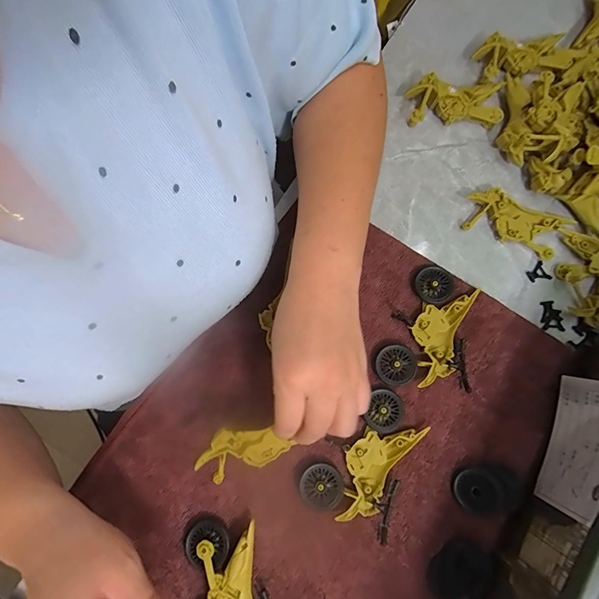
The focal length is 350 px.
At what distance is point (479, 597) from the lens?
0.937ft

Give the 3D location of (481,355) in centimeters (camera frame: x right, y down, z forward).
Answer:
(17.1, 5.3, 32.9)

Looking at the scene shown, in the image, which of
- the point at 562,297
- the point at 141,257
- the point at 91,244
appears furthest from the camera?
the point at 562,297

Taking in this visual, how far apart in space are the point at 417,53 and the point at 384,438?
44.0cm

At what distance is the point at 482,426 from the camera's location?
318 millimetres

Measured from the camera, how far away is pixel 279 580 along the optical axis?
29.0 cm

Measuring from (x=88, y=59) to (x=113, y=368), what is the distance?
18.3 cm

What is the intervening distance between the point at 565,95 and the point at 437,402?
333 mm

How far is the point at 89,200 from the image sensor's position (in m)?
0.179

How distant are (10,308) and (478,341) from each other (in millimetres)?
357

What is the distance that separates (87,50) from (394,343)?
294mm

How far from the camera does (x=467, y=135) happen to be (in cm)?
38.9

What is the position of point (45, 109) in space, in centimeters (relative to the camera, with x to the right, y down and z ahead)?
(-10.9, -8.2, 15.1)

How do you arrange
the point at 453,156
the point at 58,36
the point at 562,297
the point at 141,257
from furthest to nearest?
1. the point at 453,156
2. the point at 562,297
3. the point at 141,257
4. the point at 58,36

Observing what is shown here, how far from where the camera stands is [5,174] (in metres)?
0.154

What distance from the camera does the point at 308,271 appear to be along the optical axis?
256 mm

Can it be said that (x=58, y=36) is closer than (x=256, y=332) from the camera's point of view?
Yes

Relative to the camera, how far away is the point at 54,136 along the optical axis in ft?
0.516

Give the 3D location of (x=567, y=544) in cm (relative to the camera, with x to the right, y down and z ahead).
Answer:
(18.9, 17.3, 24.7)

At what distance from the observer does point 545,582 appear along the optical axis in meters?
0.247

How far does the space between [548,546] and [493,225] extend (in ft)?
0.915

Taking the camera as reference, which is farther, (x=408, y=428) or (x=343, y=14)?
(x=408, y=428)

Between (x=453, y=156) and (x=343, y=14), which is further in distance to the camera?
(x=453, y=156)
